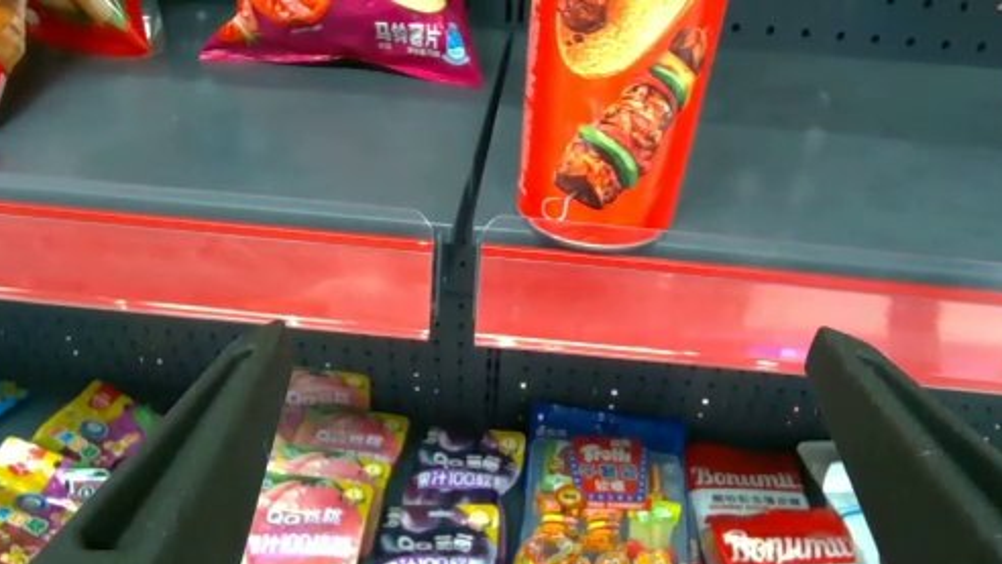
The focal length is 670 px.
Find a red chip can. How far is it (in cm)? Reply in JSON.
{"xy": [620, 51], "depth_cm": 20.8}
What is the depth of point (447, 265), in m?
0.262
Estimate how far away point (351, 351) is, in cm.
70.7
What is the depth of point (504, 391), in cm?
70.0
